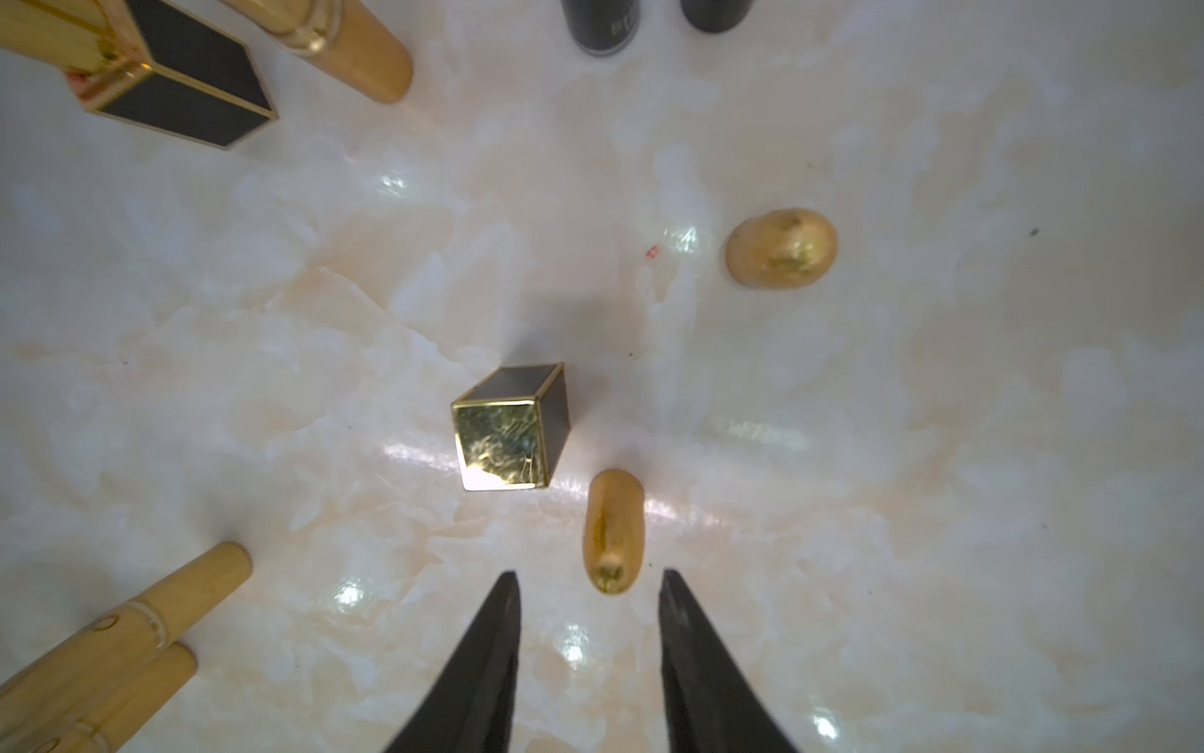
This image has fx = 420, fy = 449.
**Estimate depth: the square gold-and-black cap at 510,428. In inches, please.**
Roughly 4.1 inches.

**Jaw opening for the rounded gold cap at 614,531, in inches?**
Roughly 0.7 inches.

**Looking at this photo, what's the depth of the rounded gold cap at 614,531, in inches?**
Roughly 4.5 inches.

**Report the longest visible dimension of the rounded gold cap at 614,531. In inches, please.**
Roughly 1.5 inches.

